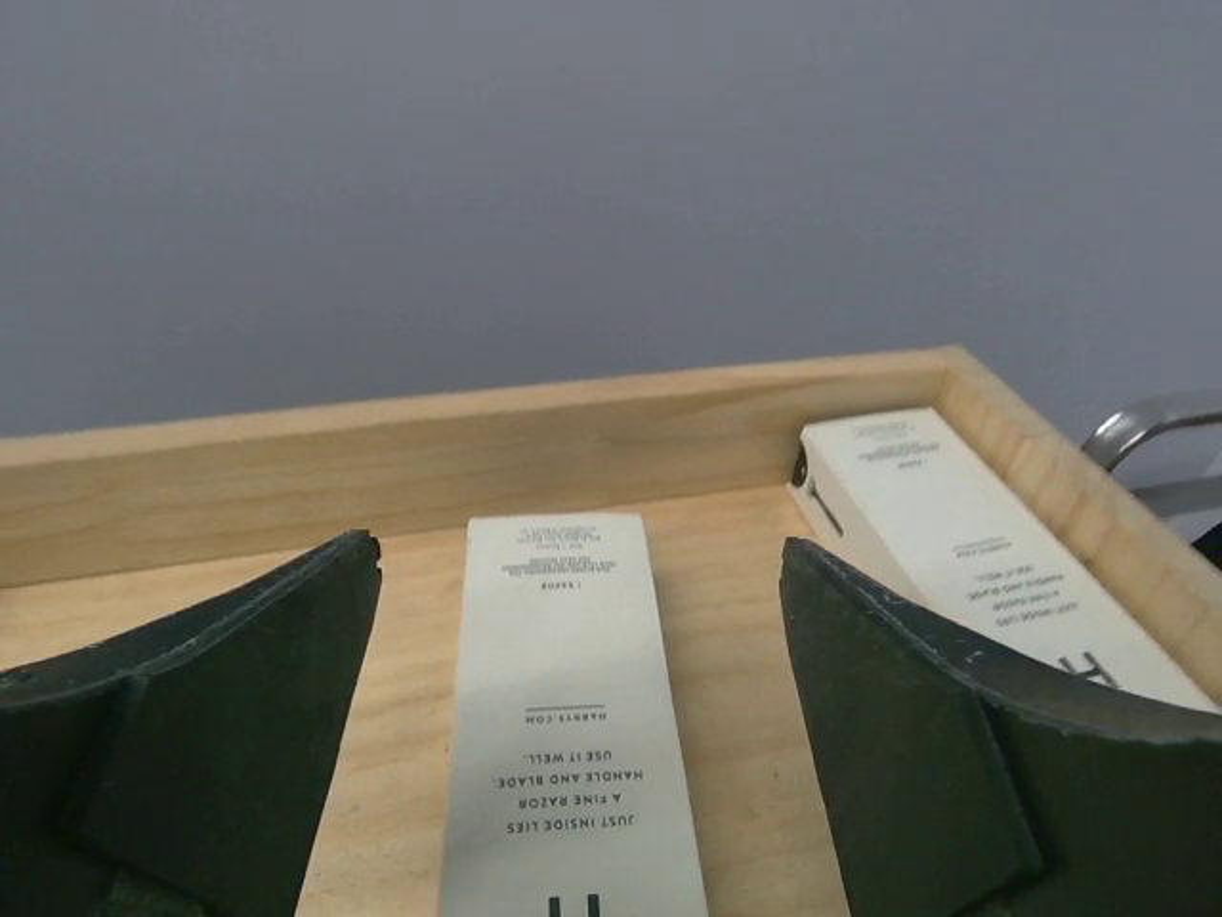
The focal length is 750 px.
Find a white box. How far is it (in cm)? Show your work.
Location: (554, 765)
Edge pixels: (455, 715), (674, 715)
Size in pixels = 674 - 455 = 219 px
Real size ≈ 5.5 cm
Distance = focal length · real size / size in pixels = 750 · 5.5 / 219 = 18.8 cm
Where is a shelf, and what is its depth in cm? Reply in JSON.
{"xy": [478, 459], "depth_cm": 26.3}
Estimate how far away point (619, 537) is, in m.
0.233
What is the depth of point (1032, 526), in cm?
24.5
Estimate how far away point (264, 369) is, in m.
0.388
